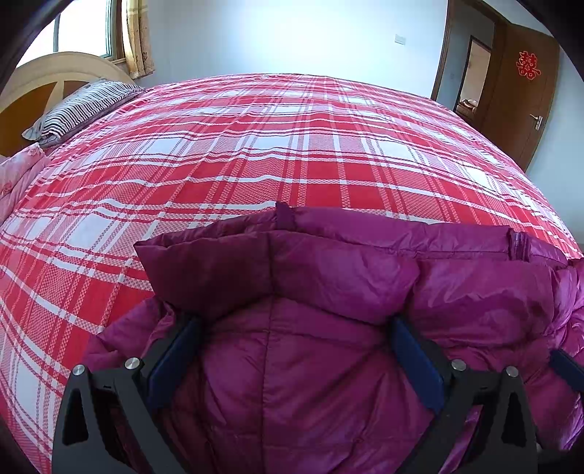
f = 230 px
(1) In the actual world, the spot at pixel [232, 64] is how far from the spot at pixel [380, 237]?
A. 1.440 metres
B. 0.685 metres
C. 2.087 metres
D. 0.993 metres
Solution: C
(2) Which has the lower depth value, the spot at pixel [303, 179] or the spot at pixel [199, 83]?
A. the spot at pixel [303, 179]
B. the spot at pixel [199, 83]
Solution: A
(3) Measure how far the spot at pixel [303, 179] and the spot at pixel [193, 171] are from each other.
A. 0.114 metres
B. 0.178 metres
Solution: A
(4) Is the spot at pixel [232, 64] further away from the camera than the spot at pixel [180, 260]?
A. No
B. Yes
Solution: B
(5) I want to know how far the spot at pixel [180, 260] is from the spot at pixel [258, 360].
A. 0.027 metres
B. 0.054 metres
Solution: B
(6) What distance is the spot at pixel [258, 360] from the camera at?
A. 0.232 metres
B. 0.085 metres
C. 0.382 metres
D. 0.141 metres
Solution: B
